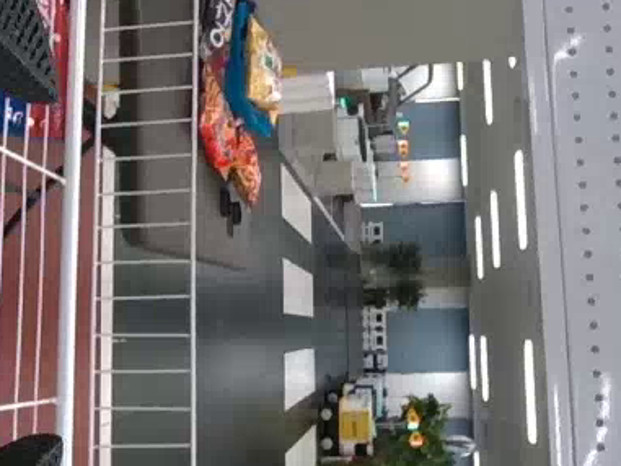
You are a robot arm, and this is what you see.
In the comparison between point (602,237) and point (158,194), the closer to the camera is point (602,237).
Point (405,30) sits 6.6 ft from the camera.
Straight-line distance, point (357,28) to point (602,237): 5.6 ft.
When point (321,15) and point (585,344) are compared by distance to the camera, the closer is point (585,344).
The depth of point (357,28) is 6.6 ft.
